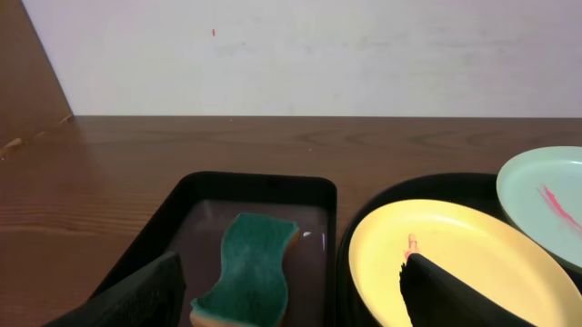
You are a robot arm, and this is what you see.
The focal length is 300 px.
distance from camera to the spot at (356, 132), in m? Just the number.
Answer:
0.549
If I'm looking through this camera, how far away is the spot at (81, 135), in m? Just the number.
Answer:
0.577
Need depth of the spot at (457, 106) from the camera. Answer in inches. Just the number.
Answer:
23.2
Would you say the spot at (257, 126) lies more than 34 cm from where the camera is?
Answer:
Yes
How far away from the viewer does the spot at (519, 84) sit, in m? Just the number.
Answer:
0.565
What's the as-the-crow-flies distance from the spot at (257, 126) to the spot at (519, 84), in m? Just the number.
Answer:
0.514
